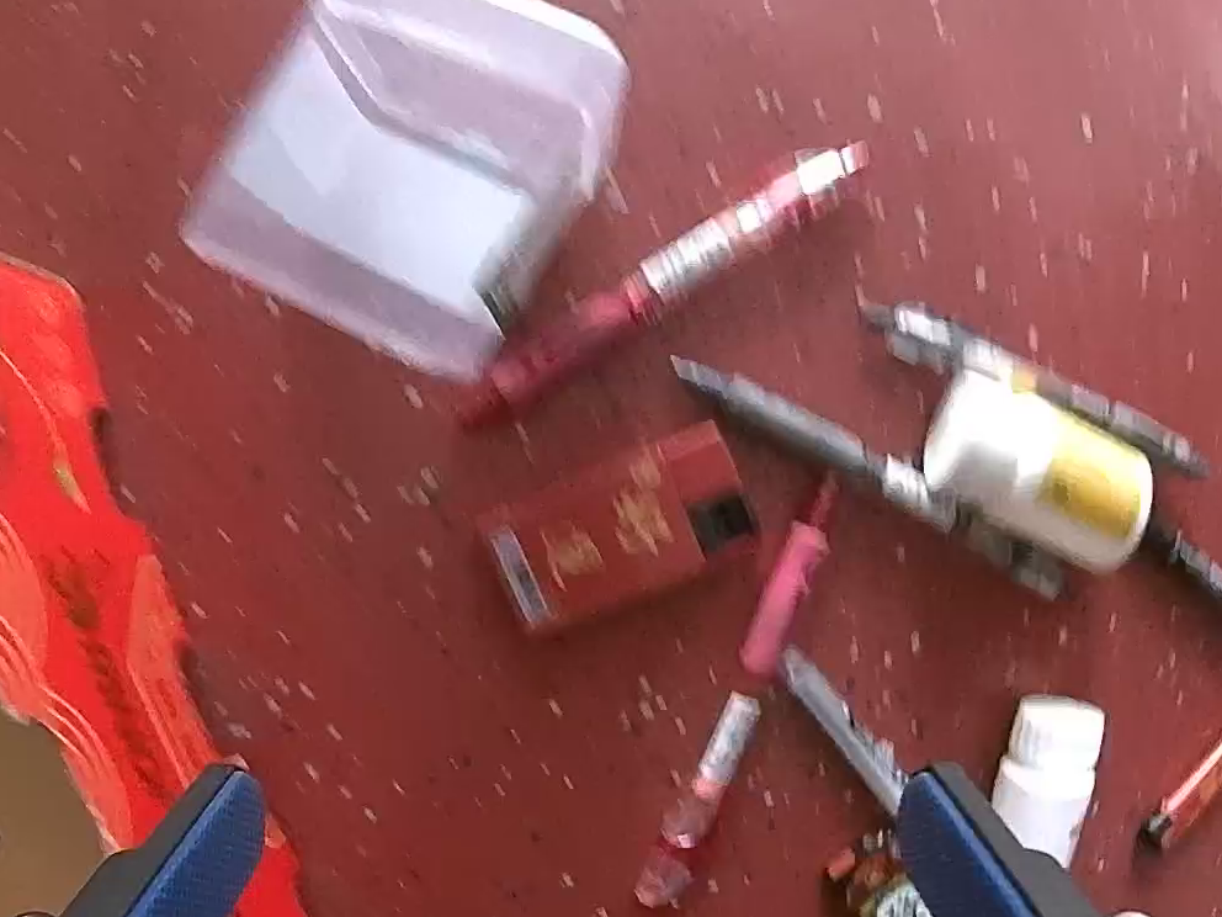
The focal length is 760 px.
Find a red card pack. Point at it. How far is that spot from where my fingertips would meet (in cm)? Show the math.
Where the fingertips would meet: pixel (581, 753), depth ~ 13.1 cm
Red card pack: pixel (619, 526), depth ~ 19.6 cm
Ahead = object depth - fingertip depth = 19.6 - 13.1 = 6.5 cm
Right of the fingertips ~ 1.0 cm
Down from the fingertips ~ -4.2 cm
Total distance = sqrt(ahead**2 + right**2 + down**2) = sqrt(6.5**2 + 1.0**2 + (-4.2)**2) = 7.8 cm
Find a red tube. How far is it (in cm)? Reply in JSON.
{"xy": [1209, 767], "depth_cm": 20.5}
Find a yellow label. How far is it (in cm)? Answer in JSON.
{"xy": [1094, 484], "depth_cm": 16.3}
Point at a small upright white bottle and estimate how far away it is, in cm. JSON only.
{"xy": [1048, 773], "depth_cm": 18.6}
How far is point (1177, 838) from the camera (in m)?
0.211
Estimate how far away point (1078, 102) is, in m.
0.192
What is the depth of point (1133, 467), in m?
0.163
